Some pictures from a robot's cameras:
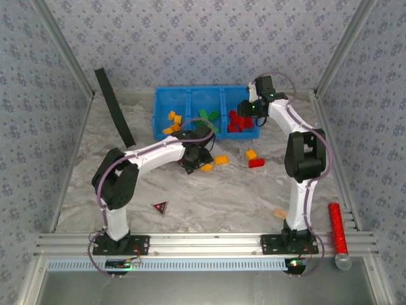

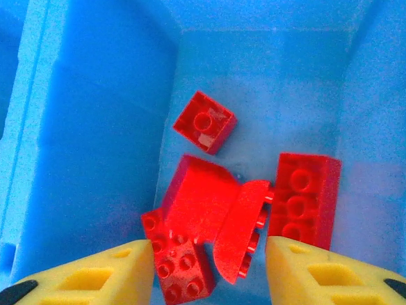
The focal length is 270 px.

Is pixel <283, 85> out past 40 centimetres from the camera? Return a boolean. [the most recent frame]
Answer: False
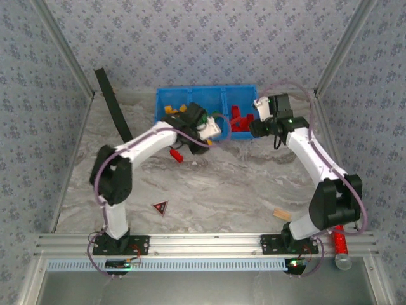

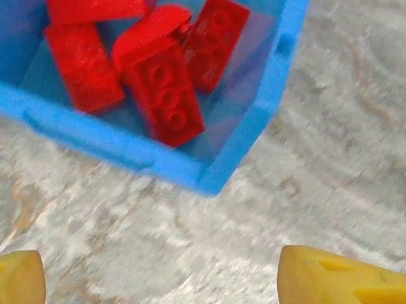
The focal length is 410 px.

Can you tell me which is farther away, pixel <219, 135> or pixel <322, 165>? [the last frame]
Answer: It's pixel <322, 165>.
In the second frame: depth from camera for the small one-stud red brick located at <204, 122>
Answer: About 18.4 centimetres from the camera.
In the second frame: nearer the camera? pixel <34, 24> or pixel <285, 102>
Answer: Going with pixel <34, 24>.
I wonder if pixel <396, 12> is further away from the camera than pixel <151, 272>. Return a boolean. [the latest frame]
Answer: True
